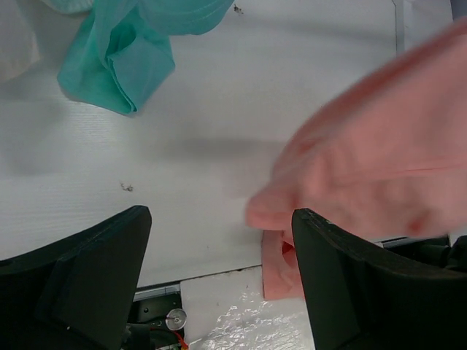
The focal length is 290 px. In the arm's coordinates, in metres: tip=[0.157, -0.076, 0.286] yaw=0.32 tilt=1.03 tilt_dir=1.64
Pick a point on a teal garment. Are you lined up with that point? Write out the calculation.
Teal garment: pixel (119, 60)
Where the gripper would land if lowered vertically: (150, 208)
Offset right in the picture ≈ -0.052 m
Offset up in the picture ≈ 0.177 m
Picture right, in the arm's axes = (cos(yaw), sin(yaw)) = (cos(0.32), sin(0.32)) = (0.949, 0.315)
Picture up, in the arm's axes = (-sin(yaw), cos(yaw)) = (-0.315, 0.949)
Move = offset right × picture right + offset up × picture up = -0.052 × (0.949, 0.315) + 0.177 × (-0.315, 0.949) = (-0.105, 0.152) m
New position = tip + move = (0.157, -0.076) + (-0.105, 0.152) = (0.052, 0.076) m
Distance to move = √((-0.105)² + 0.152²) = 0.185 m
Lined up (within 0.02 m)? 0.185 ≥ 0.02, so no
